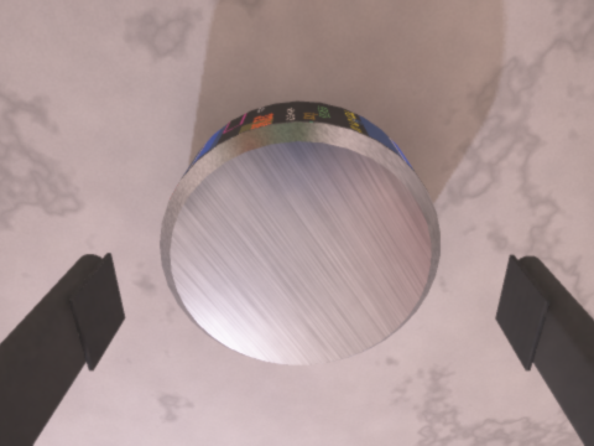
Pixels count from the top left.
> Measured from the camera, is the surface at column 262, row 283 farther than the surface at column 150, row 384? True or false?
False.
> For this image, is the surface at column 514, row 56 less than 2.8 inches away from the camera? True or false?
False.
> Can you measure the surface at column 193, row 431 to the can @ column 300, row 236? Report lengths in inches. Round it. Reply in plain English.
5 inches or so.
> the depth at the can @ column 300, row 236? Report lengths in inches. Round it. Reply in plain English.
The camera is 5 inches from the can @ column 300, row 236.
> camera to the surface at column 525, row 328 distance pls
Report lengths in inches. Round it. Reply in plain English.
About 3 inches.
> How far is the surface at column 378, row 276 from me, looking through this camera? Report lengths in inches. Round it. Reply in plain English.
Roughly 5 inches.
